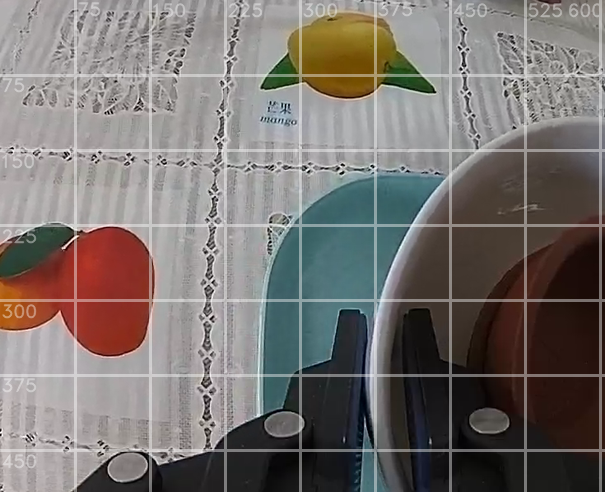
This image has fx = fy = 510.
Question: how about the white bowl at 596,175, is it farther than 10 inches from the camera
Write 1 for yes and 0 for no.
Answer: 0

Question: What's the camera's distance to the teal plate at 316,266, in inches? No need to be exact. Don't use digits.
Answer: seven inches

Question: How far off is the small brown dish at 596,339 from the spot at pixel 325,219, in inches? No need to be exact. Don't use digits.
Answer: four inches

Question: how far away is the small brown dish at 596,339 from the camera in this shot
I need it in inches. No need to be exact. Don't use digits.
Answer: five inches

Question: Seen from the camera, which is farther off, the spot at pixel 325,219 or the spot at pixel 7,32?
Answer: the spot at pixel 7,32

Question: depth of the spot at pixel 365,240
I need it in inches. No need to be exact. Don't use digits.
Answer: seven inches

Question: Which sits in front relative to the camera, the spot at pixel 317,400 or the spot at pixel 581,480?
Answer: the spot at pixel 581,480

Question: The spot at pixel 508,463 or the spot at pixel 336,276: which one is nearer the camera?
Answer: the spot at pixel 508,463

